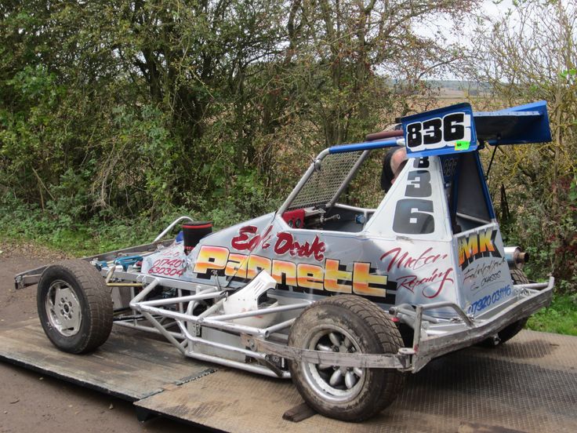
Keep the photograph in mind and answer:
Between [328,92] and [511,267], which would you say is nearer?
[511,267]

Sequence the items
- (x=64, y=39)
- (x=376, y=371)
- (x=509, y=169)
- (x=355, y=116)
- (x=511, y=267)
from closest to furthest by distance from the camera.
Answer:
(x=376, y=371)
(x=511, y=267)
(x=509, y=169)
(x=355, y=116)
(x=64, y=39)

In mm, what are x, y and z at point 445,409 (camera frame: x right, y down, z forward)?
(1049, 1284, 4102)

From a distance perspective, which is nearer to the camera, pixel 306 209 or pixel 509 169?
pixel 306 209

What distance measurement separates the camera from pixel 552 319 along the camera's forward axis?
6.47 metres

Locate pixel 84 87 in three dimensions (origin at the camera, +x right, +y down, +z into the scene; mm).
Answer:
(-3975, -2510, 11969)

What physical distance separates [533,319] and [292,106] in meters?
5.22

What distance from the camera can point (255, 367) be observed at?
182 inches

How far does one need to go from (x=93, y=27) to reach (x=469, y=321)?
8.88 meters

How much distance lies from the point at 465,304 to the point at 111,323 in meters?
2.93

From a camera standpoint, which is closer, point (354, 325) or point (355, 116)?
point (354, 325)

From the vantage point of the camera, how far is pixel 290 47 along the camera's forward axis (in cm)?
1006

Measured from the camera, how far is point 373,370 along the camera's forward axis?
12.3 feet

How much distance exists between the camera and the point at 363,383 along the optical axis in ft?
12.5

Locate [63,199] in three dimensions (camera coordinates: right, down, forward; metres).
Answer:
(-4.48, -0.33, 12.22)

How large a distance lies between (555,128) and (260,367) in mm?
4616

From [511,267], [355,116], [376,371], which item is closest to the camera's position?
[376,371]

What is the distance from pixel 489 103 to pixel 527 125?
3079mm

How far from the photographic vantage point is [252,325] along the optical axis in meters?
4.75

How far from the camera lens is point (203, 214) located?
1077cm

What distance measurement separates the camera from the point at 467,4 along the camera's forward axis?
335 inches

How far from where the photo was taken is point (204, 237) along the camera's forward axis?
18.3 ft

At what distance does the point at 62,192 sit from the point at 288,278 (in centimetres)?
912
